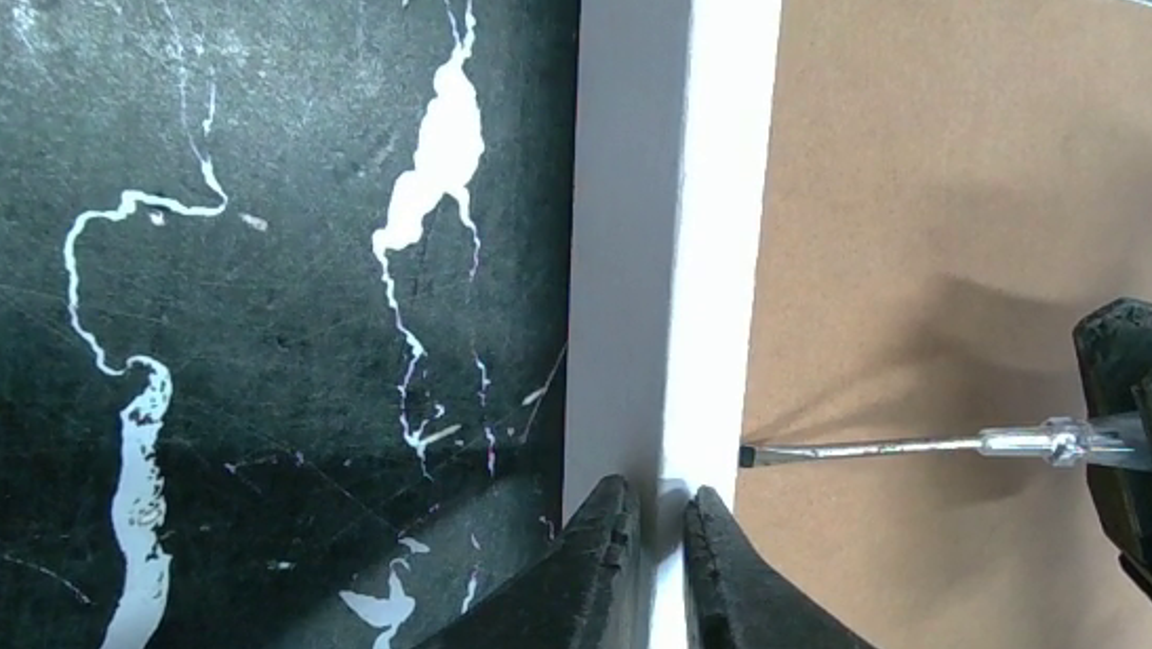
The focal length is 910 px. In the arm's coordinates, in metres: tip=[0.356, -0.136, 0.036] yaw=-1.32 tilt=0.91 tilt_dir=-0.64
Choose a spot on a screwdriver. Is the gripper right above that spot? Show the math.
Screwdriver: pixel (891, 445)
Where the gripper would land: (575, 457)
Gap right in the image ≈ 0.079 m
Gap up in the image ≈ -0.017 m
Image right, in the arm's axes = (cos(yaw), sin(yaw)) = (cos(-1.32), sin(-1.32)) = (0.248, -0.969)
Image up, in the arm's axes = (-sin(yaw), cos(yaw)) = (0.969, 0.248)
Move = gap right × image right + gap up × image up = 0.079 × (0.248, -0.969) + (-0.017) × (0.969, 0.248) = (0.003, -0.081) m
New position = tip + move = (0.356, -0.136) + (0.003, -0.081) = (0.359, -0.217) m
Distance to move = √(0.003² + (-0.081)²) = 0.081 m
Lined up (within 0.02 m)? 0.081 ≥ 0.02, so no
